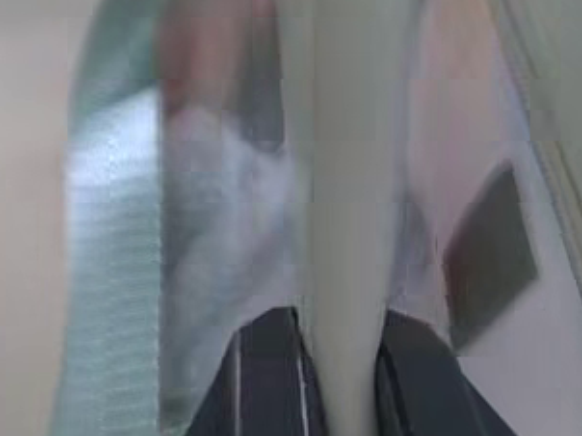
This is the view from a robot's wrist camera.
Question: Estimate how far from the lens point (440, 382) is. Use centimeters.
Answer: Approx. 6.9 cm.

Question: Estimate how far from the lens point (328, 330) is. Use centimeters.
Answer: Approx. 7.2 cm.

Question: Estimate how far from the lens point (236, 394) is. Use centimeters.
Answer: Approx. 6.7 cm.

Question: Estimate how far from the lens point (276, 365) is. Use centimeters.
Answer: Approx. 7.1 cm.

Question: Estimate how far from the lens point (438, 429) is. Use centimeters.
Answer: Approx. 6.4 cm.

